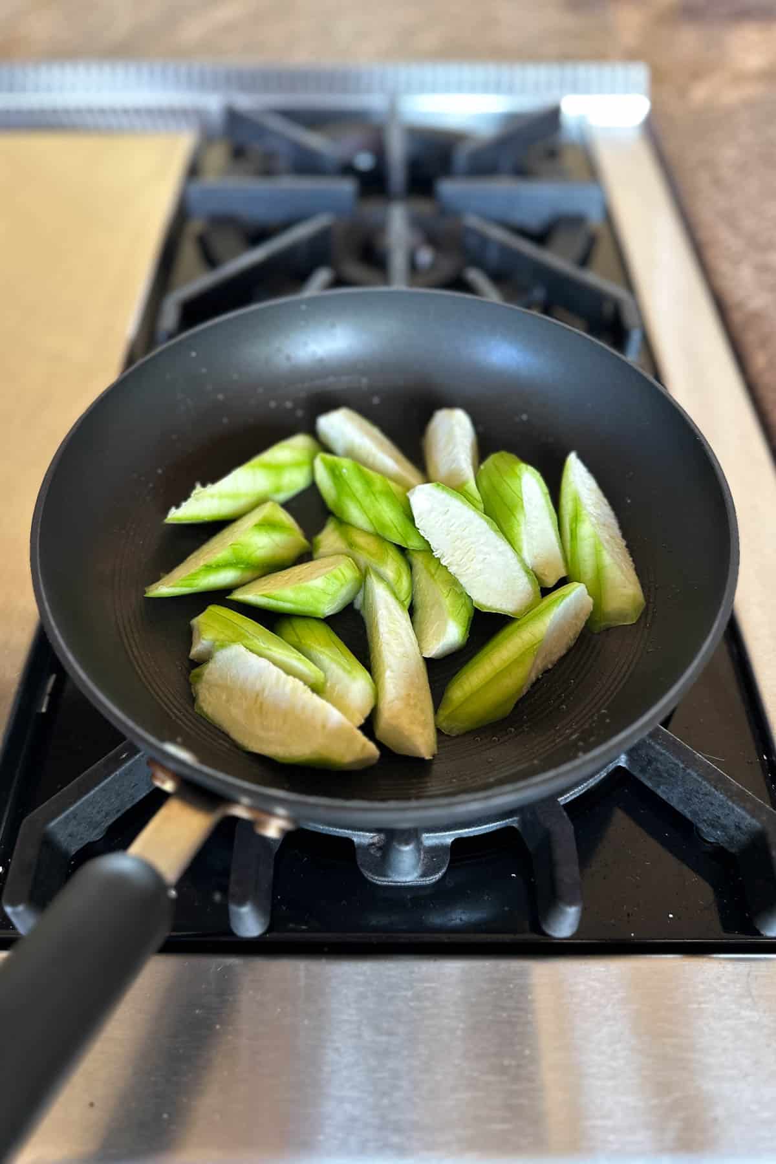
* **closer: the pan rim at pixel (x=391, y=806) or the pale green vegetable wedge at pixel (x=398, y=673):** The pan rim
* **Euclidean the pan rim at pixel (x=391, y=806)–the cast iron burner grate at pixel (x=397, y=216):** 0.449 m
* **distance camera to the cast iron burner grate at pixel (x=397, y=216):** 0.817 m
